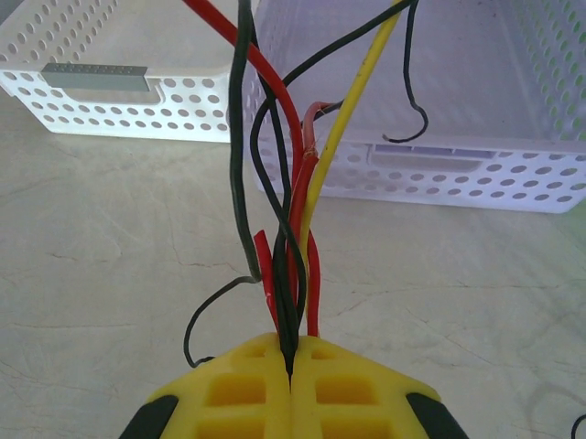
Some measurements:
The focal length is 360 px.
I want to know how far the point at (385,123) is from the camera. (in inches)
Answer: 12.7
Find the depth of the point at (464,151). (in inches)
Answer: 8.3
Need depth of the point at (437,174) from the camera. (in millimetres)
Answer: 238
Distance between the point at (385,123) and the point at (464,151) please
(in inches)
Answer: 4.9
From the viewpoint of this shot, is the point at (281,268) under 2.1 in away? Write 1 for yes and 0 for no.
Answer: 0
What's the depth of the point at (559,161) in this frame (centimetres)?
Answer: 21.2
